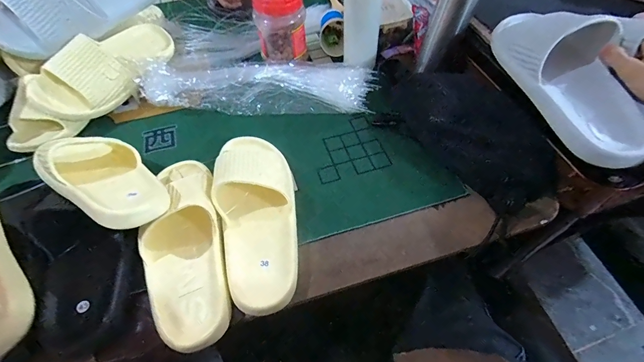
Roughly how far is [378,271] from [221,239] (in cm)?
20.8

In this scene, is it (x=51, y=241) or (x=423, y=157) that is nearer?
(x=51, y=241)

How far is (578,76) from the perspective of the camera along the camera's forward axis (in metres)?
0.410

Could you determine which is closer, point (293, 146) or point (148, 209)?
point (148, 209)

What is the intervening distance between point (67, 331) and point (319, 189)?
1.128 ft

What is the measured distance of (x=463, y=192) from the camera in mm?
458

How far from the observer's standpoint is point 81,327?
0.360 m

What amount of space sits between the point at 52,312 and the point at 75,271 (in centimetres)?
4.7

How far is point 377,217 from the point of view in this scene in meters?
0.447

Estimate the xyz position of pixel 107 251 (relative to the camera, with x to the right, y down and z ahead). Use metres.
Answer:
(-0.271, 0.089, 0.400)

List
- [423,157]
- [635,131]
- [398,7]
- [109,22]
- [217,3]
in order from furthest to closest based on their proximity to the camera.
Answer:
1. [217,3]
2. [398,7]
3. [109,22]
4. [423,157]
5. [635,131]

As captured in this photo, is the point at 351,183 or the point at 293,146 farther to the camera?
the point at 293,146

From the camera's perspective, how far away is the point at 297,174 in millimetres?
491

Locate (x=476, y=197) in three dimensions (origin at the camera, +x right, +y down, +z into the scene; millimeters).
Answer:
(223, 24, 456)

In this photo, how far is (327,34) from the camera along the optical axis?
68.9 centimetres

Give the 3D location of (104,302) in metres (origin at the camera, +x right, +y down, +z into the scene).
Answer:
(-0.260, 0.145, 0.377)

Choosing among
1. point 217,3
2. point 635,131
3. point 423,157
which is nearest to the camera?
point 635,131

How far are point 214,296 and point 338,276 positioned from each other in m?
0.151

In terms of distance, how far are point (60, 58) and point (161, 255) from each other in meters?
0.376

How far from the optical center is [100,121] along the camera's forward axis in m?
0.570

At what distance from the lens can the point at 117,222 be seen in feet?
1.141

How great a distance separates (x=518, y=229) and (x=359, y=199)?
232mm

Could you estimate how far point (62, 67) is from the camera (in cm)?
50.7
